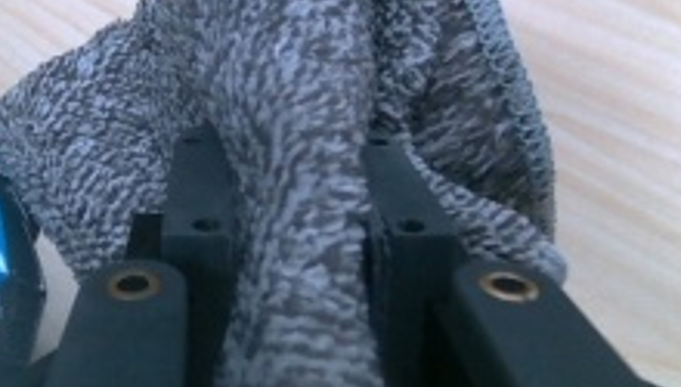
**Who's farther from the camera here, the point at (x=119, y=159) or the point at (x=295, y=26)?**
The point at (x=119, y=159)

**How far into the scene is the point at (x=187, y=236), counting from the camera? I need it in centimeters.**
7.6 centimeters

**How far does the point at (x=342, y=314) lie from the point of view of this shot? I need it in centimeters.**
7.8 centimeters

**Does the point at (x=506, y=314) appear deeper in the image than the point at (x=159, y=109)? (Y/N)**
N

